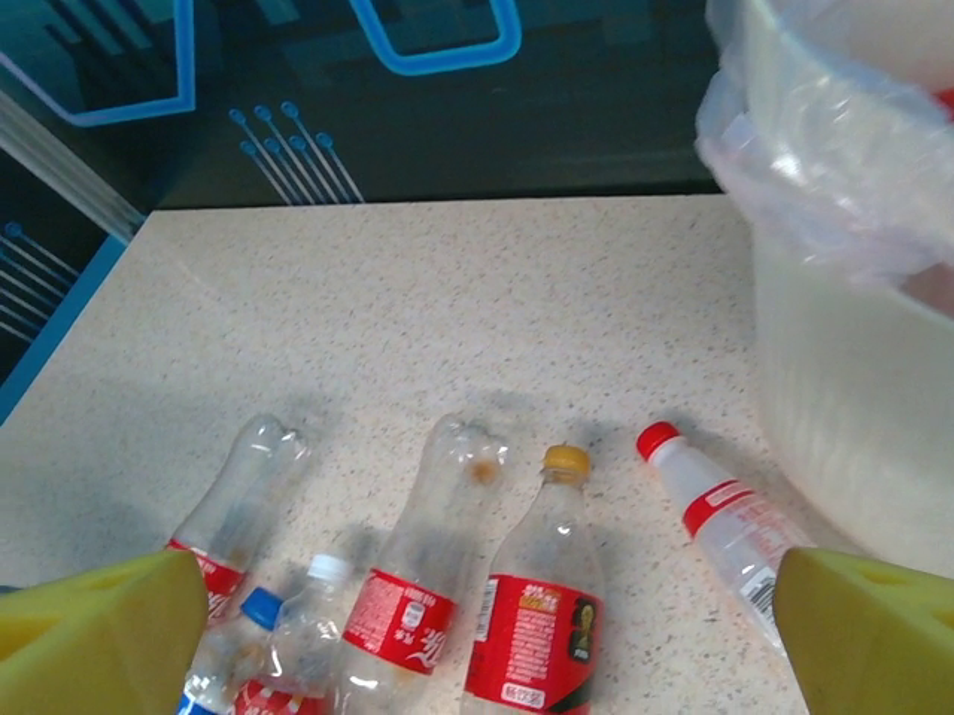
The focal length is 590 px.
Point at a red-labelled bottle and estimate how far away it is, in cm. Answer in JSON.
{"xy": [538, 636], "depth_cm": 30.8}
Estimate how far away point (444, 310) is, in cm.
54.1
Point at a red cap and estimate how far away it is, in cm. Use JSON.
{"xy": [658, 432], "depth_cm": 38.4}
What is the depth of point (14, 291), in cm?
74.5
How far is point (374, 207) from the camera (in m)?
0.656
